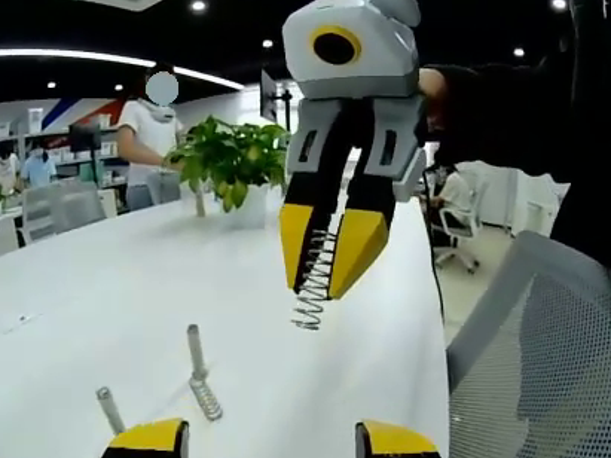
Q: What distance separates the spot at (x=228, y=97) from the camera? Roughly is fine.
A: The spot at (x=228, y=97) sits about 605 centimeters away.
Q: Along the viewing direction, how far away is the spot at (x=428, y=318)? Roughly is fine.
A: Depth: 41 centimeters.
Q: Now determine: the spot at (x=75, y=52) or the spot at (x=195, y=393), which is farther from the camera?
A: The spot at (x=75, y=52) is deeper.
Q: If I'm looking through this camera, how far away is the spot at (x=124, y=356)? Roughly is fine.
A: Maybe 29 centimeters.
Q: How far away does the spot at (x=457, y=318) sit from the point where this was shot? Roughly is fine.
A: Maybe 203 centimeters.
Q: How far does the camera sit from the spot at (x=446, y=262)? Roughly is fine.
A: That's 324 centimeters.
